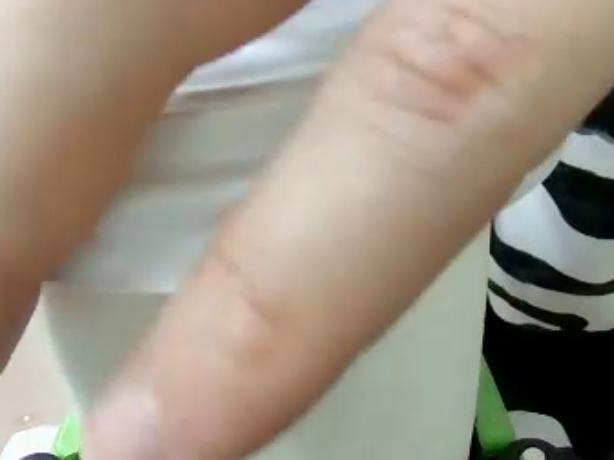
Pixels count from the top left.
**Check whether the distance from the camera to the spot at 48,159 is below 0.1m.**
Yes.

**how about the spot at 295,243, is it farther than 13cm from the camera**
No.

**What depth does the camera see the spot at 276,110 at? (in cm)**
Approx. 7.2cm.

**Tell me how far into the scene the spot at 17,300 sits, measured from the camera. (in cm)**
Approx. 7.0cm.

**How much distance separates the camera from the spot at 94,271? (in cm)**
Approx. 7.7cm.

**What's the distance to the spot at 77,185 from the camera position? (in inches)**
Approx. 2.5in.

